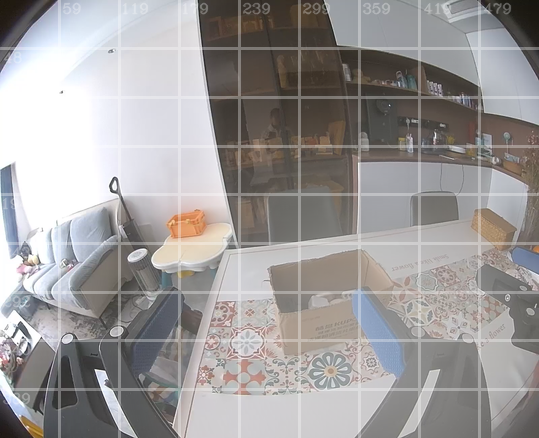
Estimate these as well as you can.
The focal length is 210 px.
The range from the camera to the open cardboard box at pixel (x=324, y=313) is 13.4 inches.
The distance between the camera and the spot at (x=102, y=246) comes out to 55.8 inches.
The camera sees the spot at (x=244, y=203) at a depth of 57.3 inches.
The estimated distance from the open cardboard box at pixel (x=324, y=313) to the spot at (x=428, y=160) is 54.6 inches.
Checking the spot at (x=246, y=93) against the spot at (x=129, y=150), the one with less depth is the spot at (x=246, y=93).
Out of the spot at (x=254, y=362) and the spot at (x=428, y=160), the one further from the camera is the spot at (x=428, y=160).
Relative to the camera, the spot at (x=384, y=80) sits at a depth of 44.6 inches.
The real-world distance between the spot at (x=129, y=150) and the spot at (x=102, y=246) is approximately 36.3 inches.
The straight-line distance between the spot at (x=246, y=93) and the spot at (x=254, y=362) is 51.8 inches.
